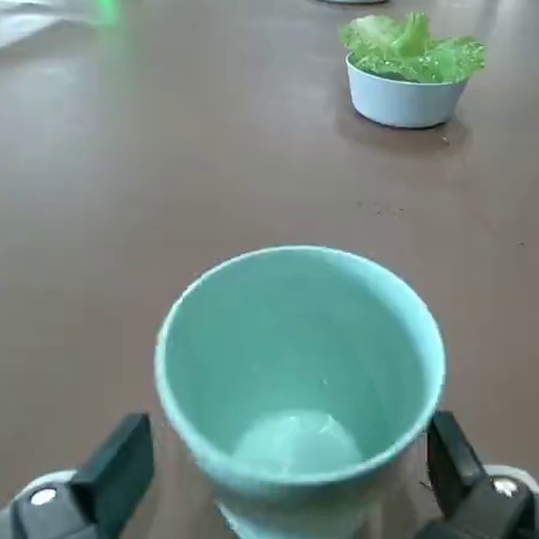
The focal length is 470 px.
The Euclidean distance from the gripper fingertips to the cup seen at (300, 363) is 2.5 cm.
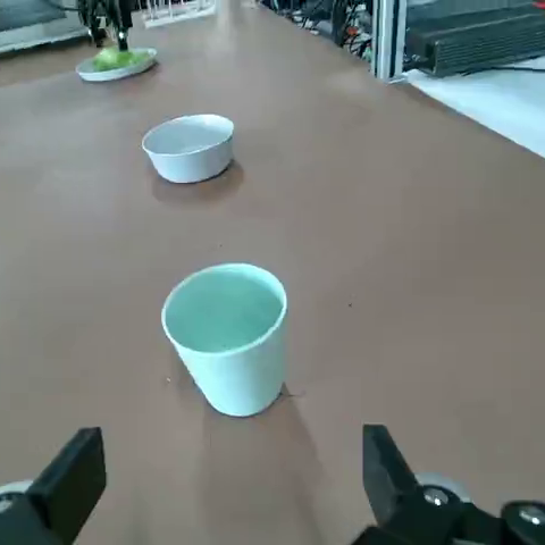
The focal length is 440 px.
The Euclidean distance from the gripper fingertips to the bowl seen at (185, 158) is 41.8 cm.
